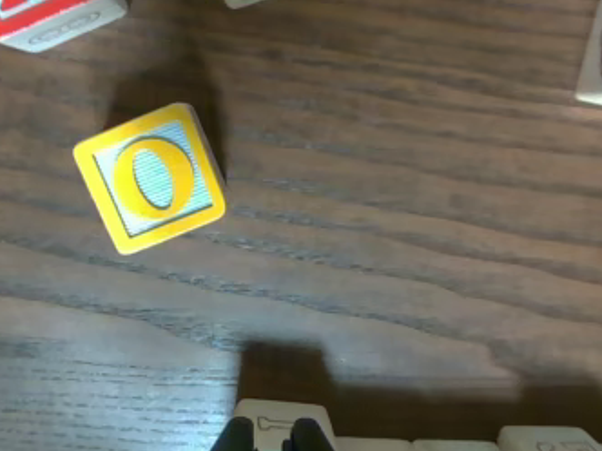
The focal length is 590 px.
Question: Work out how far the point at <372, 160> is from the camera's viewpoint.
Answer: 18 cm

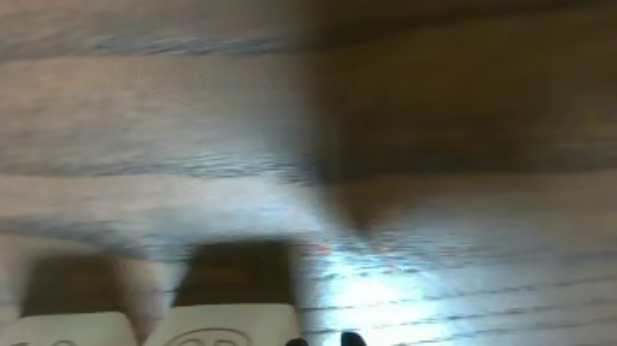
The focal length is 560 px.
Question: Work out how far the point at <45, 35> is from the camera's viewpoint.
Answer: 11 cm

